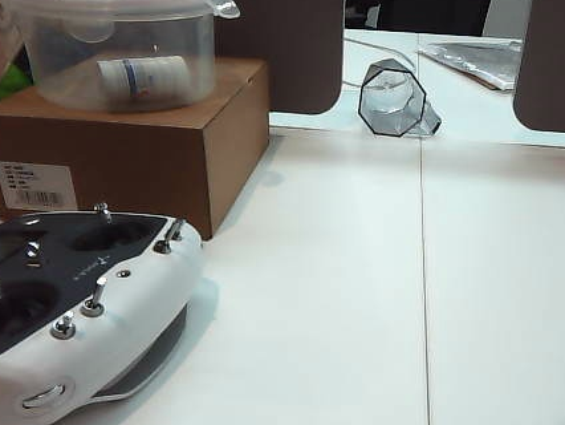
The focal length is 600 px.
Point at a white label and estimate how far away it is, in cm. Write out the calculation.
Pixel: (32, 186)
Endpoints: (1, 186), (72, 186)
Size in the image = 72 - 1 = 71 px
True size ~ 5.8 cm
Depth = focal length * true size / size in the image = 600 * 5.8 / 71 = 49.0 cm
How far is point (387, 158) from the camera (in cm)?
67.0
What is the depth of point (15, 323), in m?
0.298
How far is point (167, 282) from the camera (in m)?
0.344
